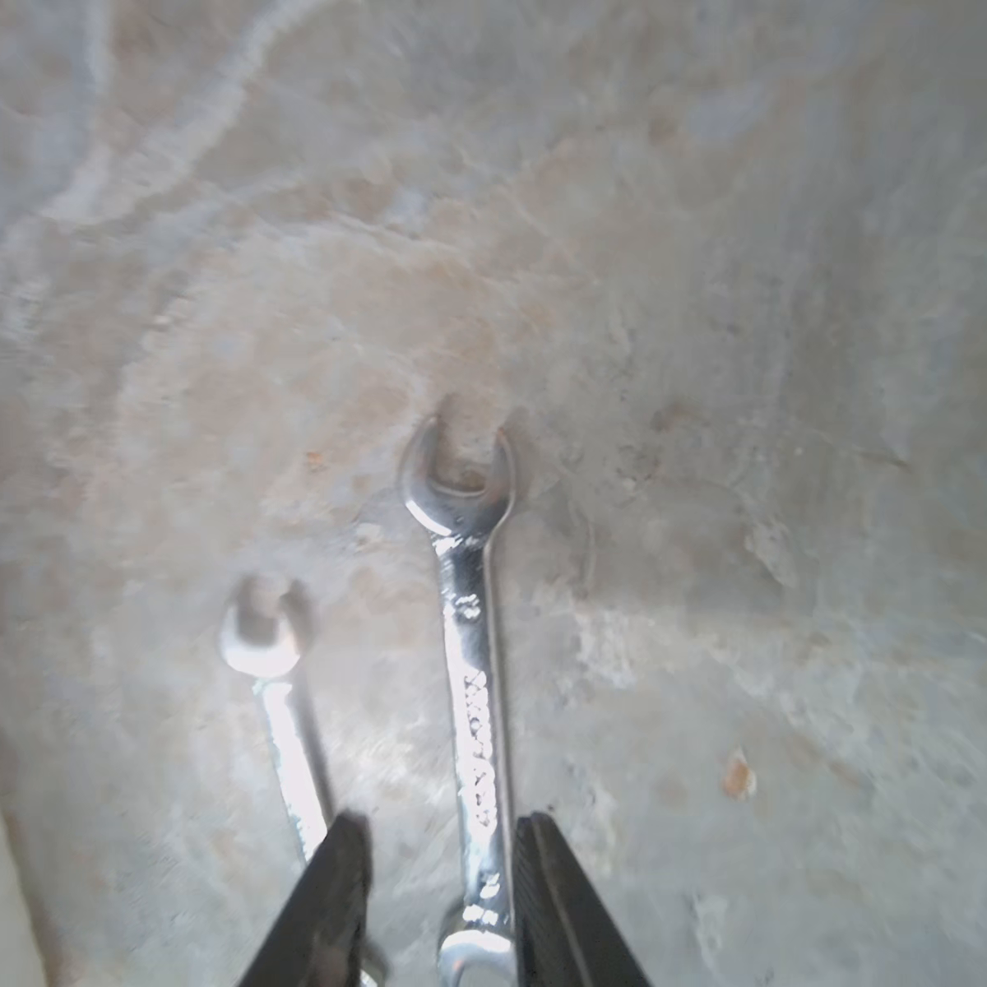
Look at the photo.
<question>How far are the pincers' tips from the smaller wrench at (263, 642)?</question>
<answer>0.076 m</answer>
<question>You're looking through the wrist camera. How would you move to aim straight at the silver open-ended wrench at (461, 516)?</question>
<answer>right by 0.003 m, then up by 0.027 m</answer>
<question>Approach-axis distance from fingertips to the silver open-ended wrench at (461, 516), please.</question>
<answer>0.056 m</answer>
